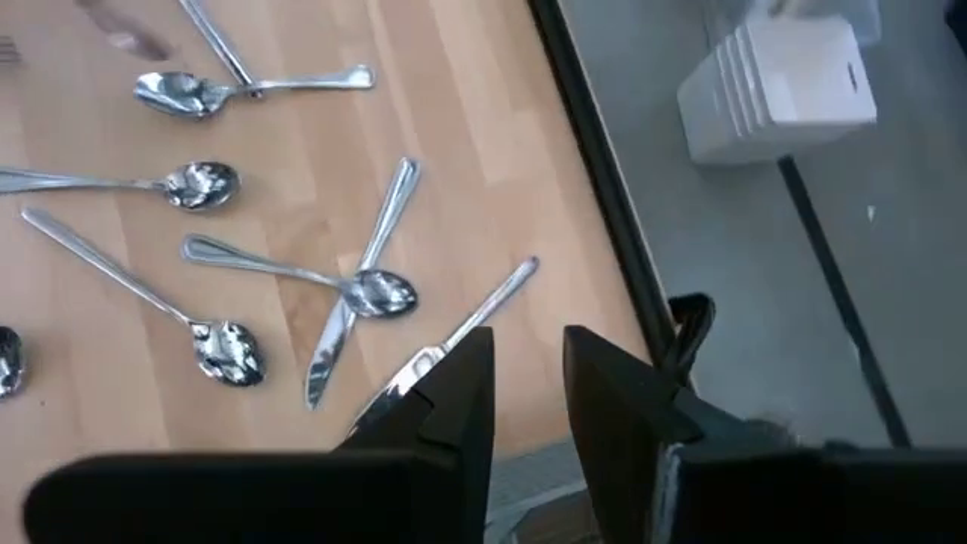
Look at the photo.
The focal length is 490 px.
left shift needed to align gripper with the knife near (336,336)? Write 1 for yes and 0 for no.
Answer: 1
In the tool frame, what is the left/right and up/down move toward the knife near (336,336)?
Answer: left by 12.3 cm; down by 12.6 cm
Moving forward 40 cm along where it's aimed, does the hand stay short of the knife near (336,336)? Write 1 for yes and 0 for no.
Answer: 0
